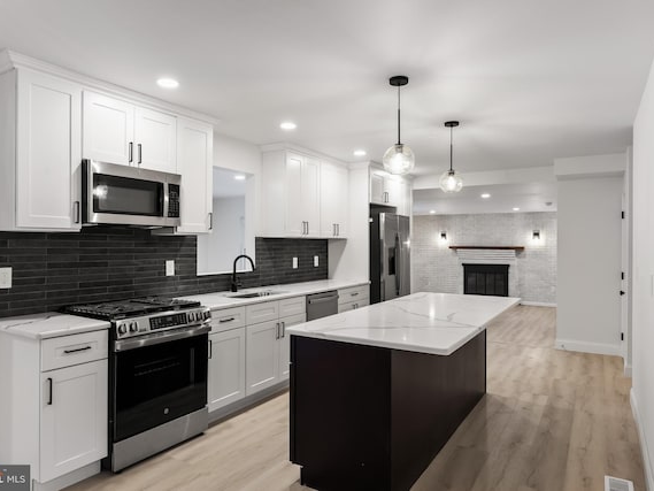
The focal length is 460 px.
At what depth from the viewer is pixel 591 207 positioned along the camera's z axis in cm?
573

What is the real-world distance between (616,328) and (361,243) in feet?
10.7

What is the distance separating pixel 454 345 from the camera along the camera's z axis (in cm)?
211

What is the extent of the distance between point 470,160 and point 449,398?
11.1 ft

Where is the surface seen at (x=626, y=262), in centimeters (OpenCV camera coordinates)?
(324, 19, 500)

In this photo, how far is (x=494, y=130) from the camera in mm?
4237

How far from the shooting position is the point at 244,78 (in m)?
2.93

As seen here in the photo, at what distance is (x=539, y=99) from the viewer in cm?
338

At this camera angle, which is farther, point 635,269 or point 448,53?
point 635,269

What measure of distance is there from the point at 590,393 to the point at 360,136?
10.5 ft

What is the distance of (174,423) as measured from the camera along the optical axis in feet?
9.93

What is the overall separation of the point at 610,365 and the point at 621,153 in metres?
2.41

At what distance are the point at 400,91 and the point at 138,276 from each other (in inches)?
94.8

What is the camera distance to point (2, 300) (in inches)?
109

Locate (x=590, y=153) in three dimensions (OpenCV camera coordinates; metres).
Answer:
(3.03, -1.06, 5.33)

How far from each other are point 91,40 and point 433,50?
5.98 ft

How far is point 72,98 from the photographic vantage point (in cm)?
280

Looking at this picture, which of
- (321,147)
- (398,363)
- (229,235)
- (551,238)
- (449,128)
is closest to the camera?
(398,363)

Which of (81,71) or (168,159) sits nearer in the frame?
(81,71)

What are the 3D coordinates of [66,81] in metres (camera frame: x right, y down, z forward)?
(-1.59, -1.00, 2.76)

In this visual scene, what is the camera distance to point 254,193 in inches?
189

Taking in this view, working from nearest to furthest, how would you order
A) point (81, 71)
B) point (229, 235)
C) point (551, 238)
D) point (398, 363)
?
point (398, 363) → point (81, 71) → point (229, 235) → point (551, 238)
